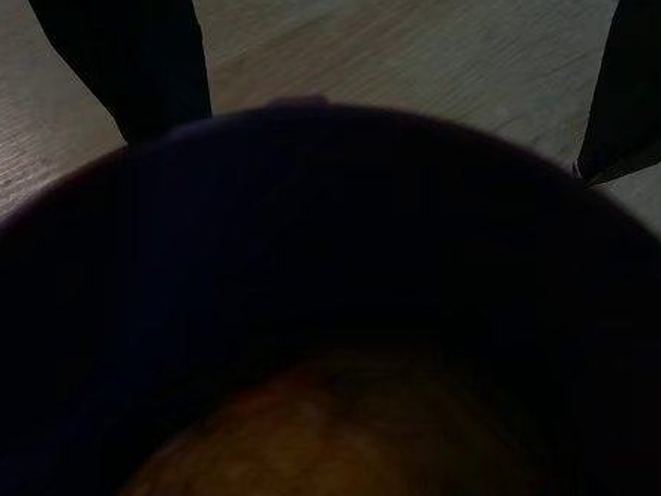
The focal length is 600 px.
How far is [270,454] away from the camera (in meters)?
0.08

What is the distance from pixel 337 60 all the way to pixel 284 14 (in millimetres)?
28

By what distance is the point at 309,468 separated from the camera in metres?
0.07

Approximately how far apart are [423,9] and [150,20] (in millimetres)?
132

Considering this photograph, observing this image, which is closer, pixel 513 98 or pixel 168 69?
pixel 168 69

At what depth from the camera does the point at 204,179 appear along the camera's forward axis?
76 millimetres

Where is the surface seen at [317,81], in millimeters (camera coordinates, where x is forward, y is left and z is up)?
(168, 4, 47)

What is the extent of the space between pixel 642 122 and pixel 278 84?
107 mm

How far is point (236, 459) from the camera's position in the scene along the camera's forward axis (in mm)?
76

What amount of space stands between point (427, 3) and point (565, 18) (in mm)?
44

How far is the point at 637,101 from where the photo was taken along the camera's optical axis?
0.08 metres

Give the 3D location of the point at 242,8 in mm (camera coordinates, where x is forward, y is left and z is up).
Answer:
(187, 28, 76)

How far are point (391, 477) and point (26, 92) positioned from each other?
0.476 ft

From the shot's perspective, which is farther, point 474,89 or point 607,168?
point 474,89

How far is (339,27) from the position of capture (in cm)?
18.1

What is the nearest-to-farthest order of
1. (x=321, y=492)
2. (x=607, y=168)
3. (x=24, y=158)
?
(x=321, y=492) < (x=607, y=168) < (x=24, y=158)

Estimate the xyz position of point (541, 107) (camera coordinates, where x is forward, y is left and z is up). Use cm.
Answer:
(16.2, -5.8, 3.9)

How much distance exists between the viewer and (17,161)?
148 mm

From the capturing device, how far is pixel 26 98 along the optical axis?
16.1cm

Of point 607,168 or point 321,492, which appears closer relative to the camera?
point 321,492

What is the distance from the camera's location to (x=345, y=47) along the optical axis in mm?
175

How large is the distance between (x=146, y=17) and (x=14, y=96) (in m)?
0.11

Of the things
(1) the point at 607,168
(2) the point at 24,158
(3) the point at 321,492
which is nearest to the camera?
(3) the point at 321,492
